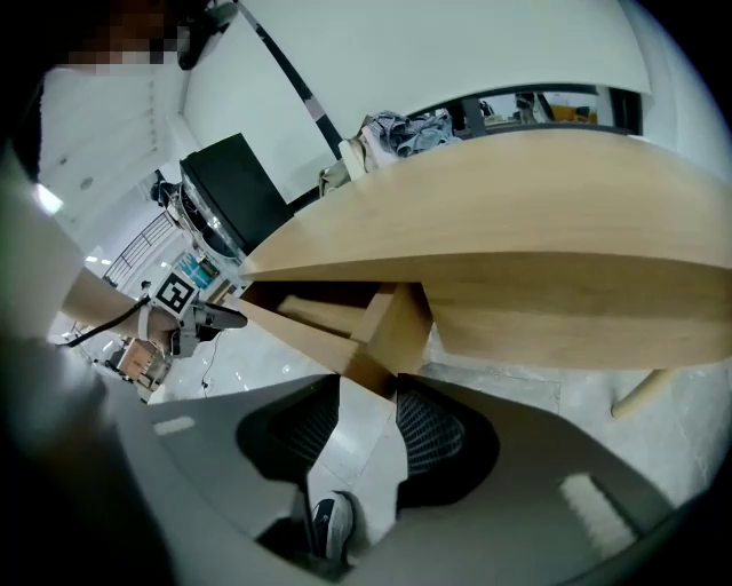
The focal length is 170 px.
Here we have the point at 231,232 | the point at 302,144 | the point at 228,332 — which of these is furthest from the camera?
the point at 228,332

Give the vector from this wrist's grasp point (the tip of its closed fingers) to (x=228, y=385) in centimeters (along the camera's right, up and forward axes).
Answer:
(-85.7, -53.8, 69.8)

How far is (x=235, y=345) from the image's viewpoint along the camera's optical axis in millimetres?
1113

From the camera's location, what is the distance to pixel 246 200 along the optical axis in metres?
0.80

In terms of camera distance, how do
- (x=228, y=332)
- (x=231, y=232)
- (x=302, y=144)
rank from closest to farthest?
(x=231, y=232) < (x=302, y=144) < (x=228, y=332)

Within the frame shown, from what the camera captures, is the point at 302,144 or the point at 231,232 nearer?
the point at 231,232

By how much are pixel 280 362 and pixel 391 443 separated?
2.147ft

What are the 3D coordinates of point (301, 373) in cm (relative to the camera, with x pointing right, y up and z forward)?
(-28.6, -35.9, 66.1)

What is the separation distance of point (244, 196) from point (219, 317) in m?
0.89

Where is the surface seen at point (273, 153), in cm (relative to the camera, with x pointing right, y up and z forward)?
(-80.5, 114.7, 113.2)

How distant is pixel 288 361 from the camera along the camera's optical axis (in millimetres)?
752

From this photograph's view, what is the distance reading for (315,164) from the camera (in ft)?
3.61

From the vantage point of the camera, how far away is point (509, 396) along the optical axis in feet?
0.97

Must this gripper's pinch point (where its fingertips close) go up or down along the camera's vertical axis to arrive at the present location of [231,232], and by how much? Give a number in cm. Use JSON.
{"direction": "up", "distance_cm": 36.2}

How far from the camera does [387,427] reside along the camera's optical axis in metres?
0.39

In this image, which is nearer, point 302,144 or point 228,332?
point 302,144

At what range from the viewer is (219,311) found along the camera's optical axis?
0.868 feet

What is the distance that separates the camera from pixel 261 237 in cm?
89.9

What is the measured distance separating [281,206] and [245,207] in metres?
0.23

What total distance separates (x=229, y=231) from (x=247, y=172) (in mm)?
369

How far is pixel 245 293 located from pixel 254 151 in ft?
5.82

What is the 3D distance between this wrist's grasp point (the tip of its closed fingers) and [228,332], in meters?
1.87

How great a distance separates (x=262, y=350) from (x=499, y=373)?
1130mm

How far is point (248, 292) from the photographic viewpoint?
0.865 ft

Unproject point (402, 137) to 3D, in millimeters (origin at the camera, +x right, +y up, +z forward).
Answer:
(149, 681, 623)
